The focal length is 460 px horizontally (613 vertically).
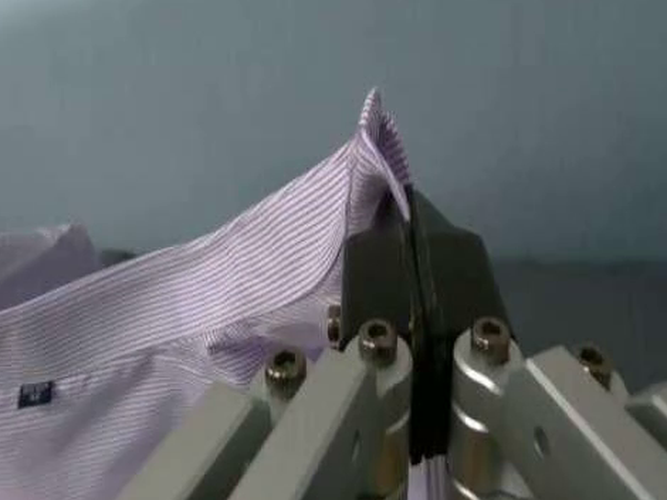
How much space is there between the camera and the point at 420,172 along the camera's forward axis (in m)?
0.558

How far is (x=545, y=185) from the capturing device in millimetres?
509

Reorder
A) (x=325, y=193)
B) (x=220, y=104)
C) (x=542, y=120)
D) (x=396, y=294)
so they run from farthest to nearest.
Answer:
1. (x=220, y=104)
2. (x=542, y=120)
3. (x=325, y=193)
4. (x=396, y=294)

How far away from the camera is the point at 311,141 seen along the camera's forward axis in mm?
589

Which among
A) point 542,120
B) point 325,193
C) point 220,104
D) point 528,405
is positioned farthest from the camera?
point 220,104

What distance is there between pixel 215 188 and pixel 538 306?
0.470m

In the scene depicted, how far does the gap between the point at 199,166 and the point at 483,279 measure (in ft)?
2.092

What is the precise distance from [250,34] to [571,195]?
0.390 metres

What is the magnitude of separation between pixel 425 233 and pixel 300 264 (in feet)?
0.169

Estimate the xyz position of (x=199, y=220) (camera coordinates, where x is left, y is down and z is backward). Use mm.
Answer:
(218, -36, -766)

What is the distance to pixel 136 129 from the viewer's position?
69.2 centimetres

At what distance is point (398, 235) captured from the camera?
0.125m

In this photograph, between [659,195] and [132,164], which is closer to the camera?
[659,195]

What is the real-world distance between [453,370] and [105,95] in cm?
70.2

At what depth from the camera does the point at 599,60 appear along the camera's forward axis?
41.3 cm

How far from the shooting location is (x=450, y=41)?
0.453 metres

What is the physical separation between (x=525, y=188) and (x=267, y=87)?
320 millimetres

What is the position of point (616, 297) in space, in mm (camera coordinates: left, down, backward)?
(-333, 42, -526)

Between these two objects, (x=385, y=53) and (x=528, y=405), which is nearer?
(x=528, y=405)

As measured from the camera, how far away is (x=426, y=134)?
1.721ft

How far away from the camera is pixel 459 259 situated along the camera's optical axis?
4.41 inches

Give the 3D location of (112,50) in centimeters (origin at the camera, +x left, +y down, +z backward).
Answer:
(29.3, -19.9, -62.2)

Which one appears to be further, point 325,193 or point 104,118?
point 104,118
